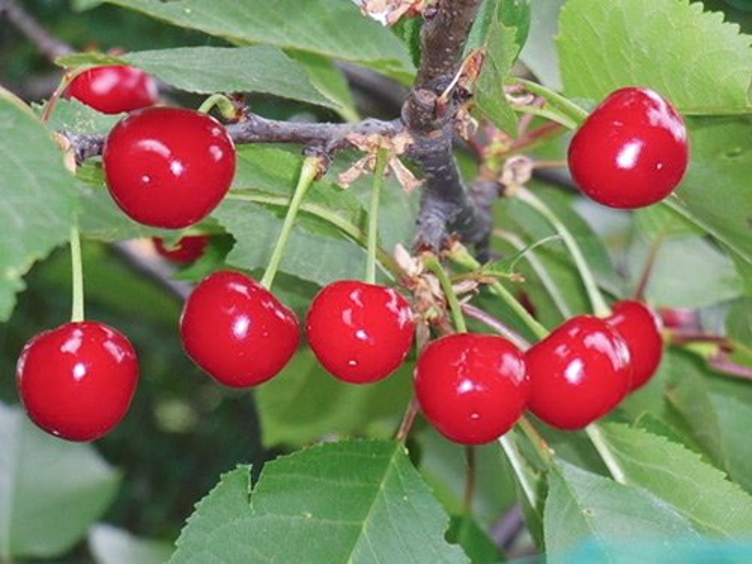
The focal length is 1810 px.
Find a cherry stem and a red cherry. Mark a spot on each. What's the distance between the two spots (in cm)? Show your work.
Cherry stem: at (375, 215), depth ≈ 32.0 cm
Red cherry: at (167, 166), depth ≈ 28.8 cm
Gap across the image ≈ 3.4 cm
Depth gap = 32.0 - 28.8 = 3.2 cm
Straight-line distance = √(gap across the image² + depth gap²) = √(3.4² + 3.2²) = 4.7 cm
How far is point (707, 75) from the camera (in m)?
0.332
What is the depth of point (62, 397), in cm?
30.1
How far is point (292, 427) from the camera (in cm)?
47.3
